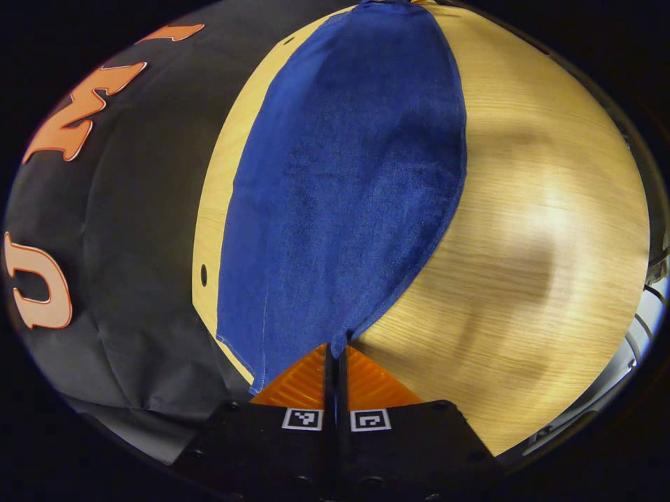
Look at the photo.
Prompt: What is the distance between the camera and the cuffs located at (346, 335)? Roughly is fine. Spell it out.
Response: One hundred forty-two millimetres.

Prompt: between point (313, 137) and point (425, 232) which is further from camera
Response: Point (313, 137).

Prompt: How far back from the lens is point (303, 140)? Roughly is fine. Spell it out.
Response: One hundred seventy-three millimetres.

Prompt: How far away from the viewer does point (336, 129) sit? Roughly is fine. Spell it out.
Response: One hundred fifty-one millimetres.

